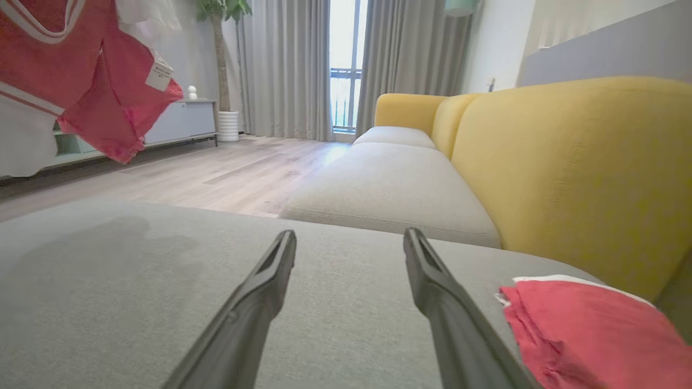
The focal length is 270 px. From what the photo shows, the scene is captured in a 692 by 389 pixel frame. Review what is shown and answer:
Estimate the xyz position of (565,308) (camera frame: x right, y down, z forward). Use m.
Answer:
(0.223, 0.094, 0.263)

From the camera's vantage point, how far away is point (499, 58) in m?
1.885

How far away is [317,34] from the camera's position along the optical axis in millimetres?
3390

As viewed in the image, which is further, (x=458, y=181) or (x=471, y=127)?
(x=471, y=127)

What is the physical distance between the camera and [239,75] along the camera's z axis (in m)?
3.729

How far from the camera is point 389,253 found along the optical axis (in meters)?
0.403

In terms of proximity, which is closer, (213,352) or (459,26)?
(213,352)

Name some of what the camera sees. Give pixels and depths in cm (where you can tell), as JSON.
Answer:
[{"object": "yellow backrest", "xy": [568, 161], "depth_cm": 49.1}, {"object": "garment", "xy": [107, 81]}]

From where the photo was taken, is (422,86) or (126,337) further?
(422,86)

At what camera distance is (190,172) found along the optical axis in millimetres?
2053

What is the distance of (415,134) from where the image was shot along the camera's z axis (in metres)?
2.198

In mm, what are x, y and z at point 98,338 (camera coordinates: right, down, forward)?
(-230, 114, 237)

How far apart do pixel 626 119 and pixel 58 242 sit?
935mm

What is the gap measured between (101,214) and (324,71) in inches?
142.57

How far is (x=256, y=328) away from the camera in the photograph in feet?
0.235

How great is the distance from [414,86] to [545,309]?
3.619 m

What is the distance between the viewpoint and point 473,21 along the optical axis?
2.962 m

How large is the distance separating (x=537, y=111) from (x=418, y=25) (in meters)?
3.247
